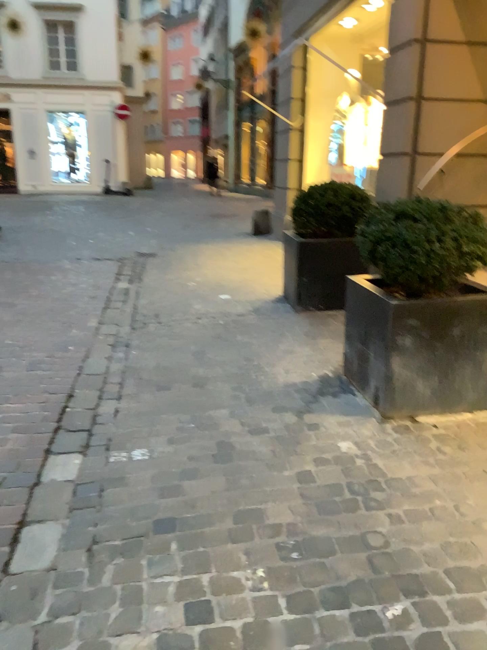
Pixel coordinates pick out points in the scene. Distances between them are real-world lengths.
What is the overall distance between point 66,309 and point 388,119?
3.07 meters

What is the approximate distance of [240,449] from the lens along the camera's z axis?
2.41 meters

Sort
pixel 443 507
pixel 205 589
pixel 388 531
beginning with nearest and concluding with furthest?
pixel 205 589, pixel 388 531, pixel 443 507

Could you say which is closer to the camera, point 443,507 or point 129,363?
point 443,507

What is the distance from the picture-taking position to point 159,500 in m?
2.05

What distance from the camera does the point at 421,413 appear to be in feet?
8.80

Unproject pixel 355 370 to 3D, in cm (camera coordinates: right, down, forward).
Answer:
(64, 30, 307)

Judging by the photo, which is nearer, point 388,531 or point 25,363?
point 388,531

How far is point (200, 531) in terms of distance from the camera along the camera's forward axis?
6.15 feet

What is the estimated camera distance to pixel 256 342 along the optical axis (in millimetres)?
3750

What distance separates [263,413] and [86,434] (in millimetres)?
874

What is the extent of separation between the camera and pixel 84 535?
1.86 meters

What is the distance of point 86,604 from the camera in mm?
1568

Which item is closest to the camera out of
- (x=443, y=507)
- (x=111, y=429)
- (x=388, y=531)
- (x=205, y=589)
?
(x=205, y=589)

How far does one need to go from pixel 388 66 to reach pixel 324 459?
11.2 ft

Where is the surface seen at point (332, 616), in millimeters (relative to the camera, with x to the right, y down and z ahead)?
(255, 847, 1523)

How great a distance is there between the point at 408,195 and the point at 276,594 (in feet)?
11.3

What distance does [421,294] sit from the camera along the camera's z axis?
8.87 feet

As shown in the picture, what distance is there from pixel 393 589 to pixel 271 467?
29.7 inches

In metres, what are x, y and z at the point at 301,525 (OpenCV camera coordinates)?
(0.21, 0.73, 1.89)

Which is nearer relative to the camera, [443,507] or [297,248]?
[443,507]

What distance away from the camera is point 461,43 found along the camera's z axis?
4082 millimetres

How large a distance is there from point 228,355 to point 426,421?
137 centimetres
